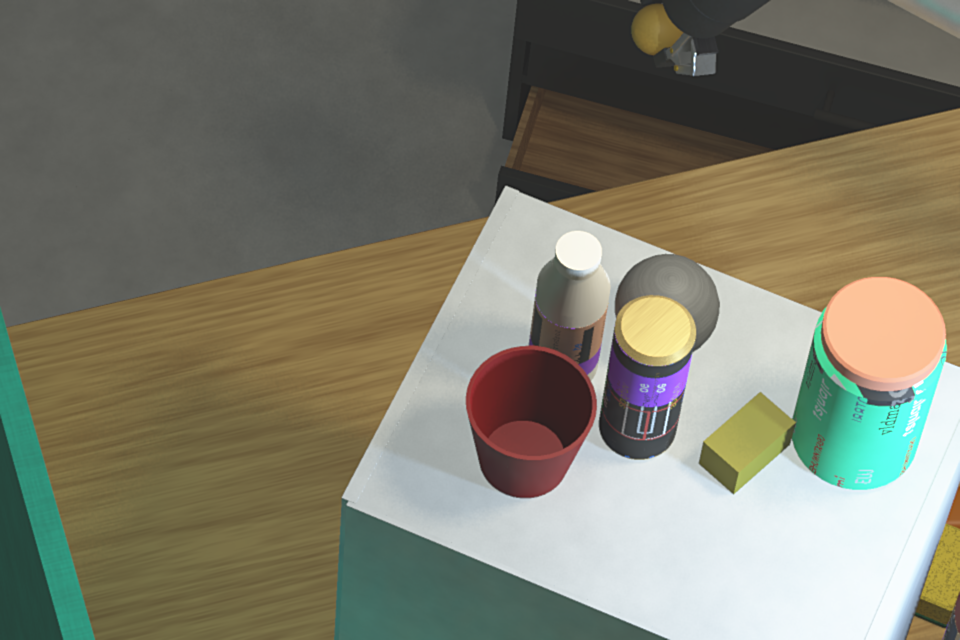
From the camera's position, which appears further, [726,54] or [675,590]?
[726,54]

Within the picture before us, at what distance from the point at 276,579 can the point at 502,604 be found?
441 millimetres

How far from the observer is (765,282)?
3.17 metres

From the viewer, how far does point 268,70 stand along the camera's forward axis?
4323 millimetres

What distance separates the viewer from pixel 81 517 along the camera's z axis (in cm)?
301.9

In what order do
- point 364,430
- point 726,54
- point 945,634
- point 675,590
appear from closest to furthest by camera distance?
point 675,590 < point 945,634 < point 364,430 < point 726,54

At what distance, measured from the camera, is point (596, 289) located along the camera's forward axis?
8.320 feet

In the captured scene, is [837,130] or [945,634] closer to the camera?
[945,634]

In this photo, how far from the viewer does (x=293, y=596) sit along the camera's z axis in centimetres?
299.4

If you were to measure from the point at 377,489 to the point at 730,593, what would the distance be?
0.803 feet

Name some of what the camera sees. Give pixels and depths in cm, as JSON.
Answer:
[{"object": "can", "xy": [646, 377], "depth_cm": 250.5}, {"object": "block", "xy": [746, 443], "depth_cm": 257.9}]

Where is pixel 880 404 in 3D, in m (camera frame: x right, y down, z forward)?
(0.258, 0.055, 2.495)

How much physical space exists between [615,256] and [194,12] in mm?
1750

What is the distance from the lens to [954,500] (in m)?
3.05

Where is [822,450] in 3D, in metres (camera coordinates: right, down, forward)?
(0.228, 0.087, 2.568)

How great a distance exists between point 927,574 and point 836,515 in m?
0.32

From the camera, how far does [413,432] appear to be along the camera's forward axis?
102.53 inches

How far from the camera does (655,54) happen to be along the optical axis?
3164mm
